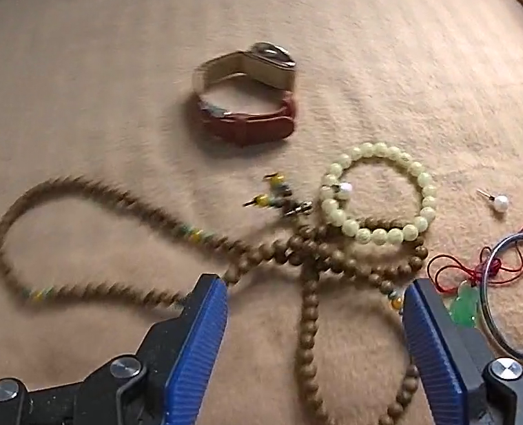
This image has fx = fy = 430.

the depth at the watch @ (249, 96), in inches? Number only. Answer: 9.6
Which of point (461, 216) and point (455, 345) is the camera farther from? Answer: point (461, 216)
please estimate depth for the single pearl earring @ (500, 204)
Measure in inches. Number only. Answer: 8.0
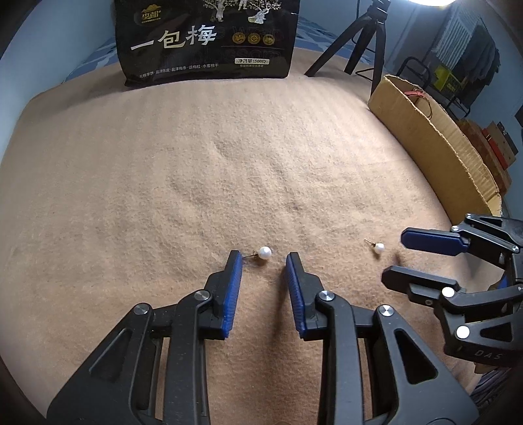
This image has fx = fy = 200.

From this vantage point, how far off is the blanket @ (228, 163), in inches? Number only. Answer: 6.3
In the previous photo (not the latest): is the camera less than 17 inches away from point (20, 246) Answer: yes
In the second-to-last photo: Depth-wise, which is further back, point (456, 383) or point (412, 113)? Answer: point (412, 113)
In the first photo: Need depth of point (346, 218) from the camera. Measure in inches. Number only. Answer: 7.9
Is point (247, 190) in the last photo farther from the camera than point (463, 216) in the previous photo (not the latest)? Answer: no
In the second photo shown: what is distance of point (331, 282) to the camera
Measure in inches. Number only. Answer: 5.0
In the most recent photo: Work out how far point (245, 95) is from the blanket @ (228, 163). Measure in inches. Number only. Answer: 4.4
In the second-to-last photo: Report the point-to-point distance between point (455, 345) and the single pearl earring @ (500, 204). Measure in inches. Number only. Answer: 6.0
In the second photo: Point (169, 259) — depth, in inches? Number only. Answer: 4.6
